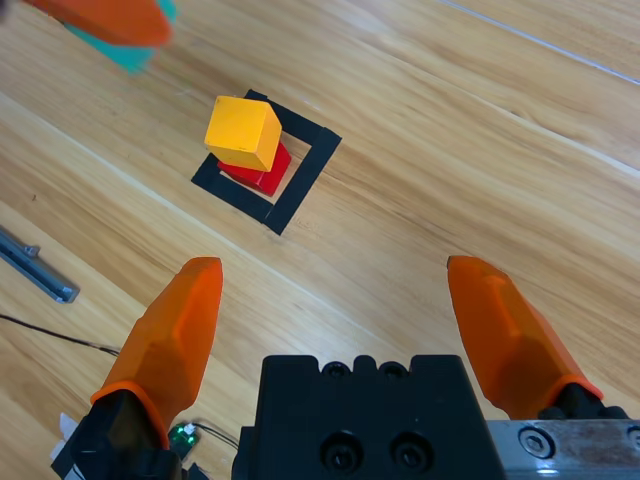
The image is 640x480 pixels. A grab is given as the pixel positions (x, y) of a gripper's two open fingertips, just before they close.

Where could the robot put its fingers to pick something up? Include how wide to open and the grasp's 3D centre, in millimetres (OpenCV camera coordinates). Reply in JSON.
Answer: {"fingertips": [[213, 173], [287, 109]], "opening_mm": 76, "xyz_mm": [-54, -83, 303]}

